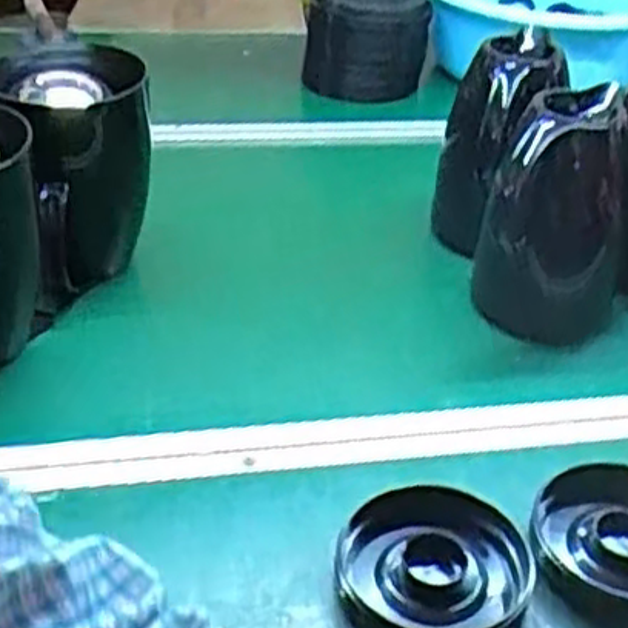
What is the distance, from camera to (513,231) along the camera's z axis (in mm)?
860

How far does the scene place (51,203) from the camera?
849 mm

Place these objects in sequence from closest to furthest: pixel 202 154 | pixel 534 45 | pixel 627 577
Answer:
pixel 627 577, pixel 534 45, pixel 202 154

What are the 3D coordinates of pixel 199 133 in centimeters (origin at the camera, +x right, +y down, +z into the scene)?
(-13.5, -21.4, 119.4)

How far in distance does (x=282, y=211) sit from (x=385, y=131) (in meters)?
0.187

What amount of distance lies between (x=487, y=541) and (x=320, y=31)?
896mm

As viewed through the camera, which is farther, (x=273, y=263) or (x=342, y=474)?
(x=273, y=263)

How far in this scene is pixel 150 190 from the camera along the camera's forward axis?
98.9 centimetres

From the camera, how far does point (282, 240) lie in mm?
1077

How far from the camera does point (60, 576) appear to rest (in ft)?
0.856

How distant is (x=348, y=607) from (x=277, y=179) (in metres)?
0.591

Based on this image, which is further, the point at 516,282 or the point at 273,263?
the point at 273,263

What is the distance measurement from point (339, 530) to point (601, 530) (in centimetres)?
18.0

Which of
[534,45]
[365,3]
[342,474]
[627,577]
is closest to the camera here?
[627,577]

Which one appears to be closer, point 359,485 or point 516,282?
point 359,485

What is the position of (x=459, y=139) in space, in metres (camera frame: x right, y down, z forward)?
(0.144, -0.173, 0.986)

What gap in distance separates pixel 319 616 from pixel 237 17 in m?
1.552

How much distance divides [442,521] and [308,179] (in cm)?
55.2

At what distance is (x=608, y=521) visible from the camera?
2.251 ft

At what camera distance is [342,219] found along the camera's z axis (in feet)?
3.603

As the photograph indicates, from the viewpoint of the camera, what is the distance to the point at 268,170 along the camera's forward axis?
44.40 inches

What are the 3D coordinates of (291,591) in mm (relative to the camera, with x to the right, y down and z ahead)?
(-14, 179, 655)

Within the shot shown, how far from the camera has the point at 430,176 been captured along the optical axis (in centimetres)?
110.9
